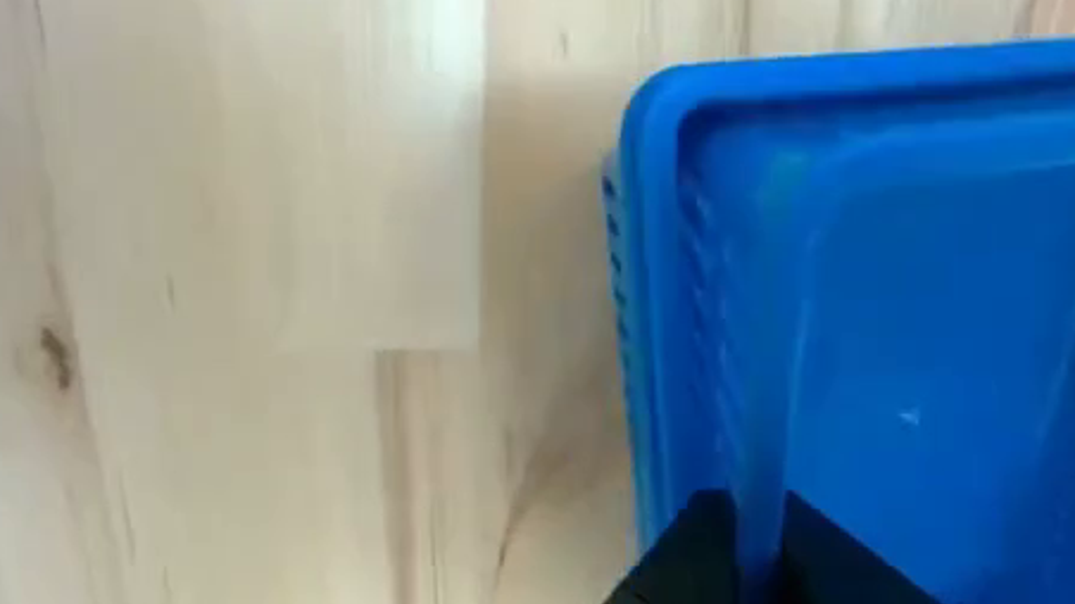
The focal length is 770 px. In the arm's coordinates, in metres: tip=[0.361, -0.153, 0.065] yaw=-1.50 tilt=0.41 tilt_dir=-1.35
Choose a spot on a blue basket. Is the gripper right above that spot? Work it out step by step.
Blue basket: at (1011, 269)
Where the gripper would land: (573, 384)
Gap right in the picture ≈ 0.082 m
Gap up in the picture ≈ 0.027 m
Picture right, in the arm's axes = (cos(yaw), sin(yaw)) = (cos(-1.50), sin(-1.50)) = (0.071, -0.997)
Picture up, in the arm's axes = (-sin(yaw), cos(yaw)) = (0.997, 0.071)
Move = gap right × picture right + gap up × picture up = 0.082 × (0.071, -0.997) + 0.027 × (0.997, 0.071) = (0.033, -0.080) m
Goal = tip + move = (0.361, -0.153) + (0.033, -0.080) = (0.394, -0.233) m
Length of the move = √(0.033² + (-0.080)²) = 0.087 m
Lined up (within 0.02 m)? 0.087 ≥ 0.02, so no
